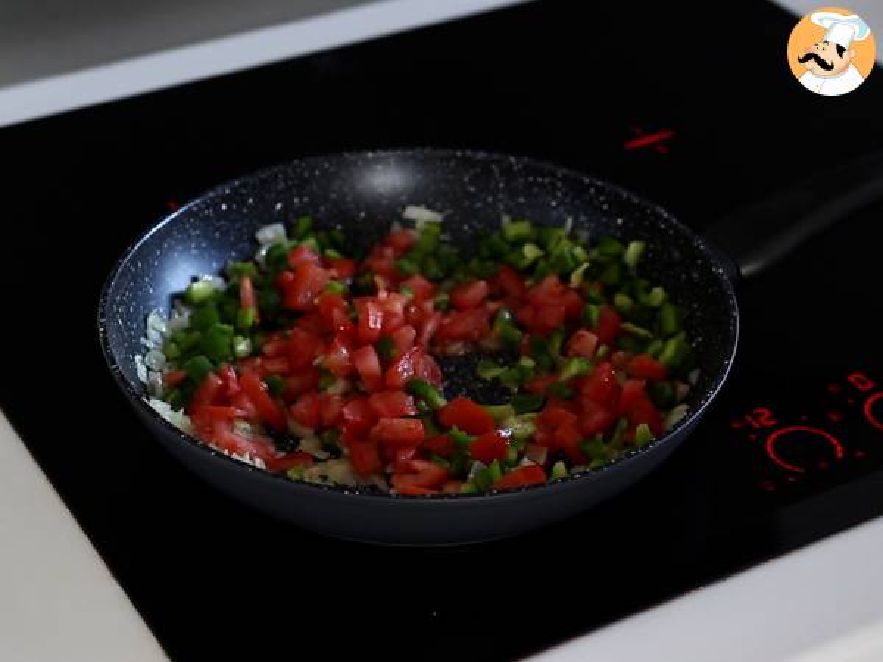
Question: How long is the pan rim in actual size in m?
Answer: approximately 0.255 meters

